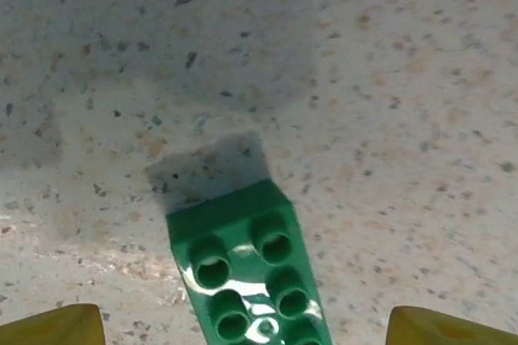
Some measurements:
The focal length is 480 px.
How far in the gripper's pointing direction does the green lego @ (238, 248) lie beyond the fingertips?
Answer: 2.7 cm
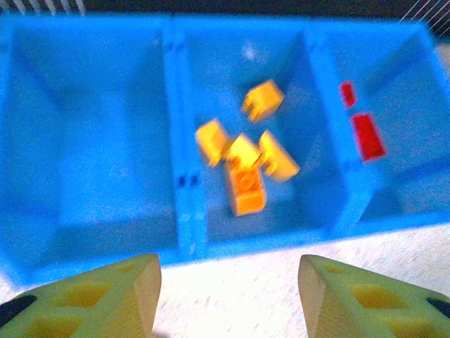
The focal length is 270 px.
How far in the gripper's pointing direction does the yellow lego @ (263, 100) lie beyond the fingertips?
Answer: 28.8 cm
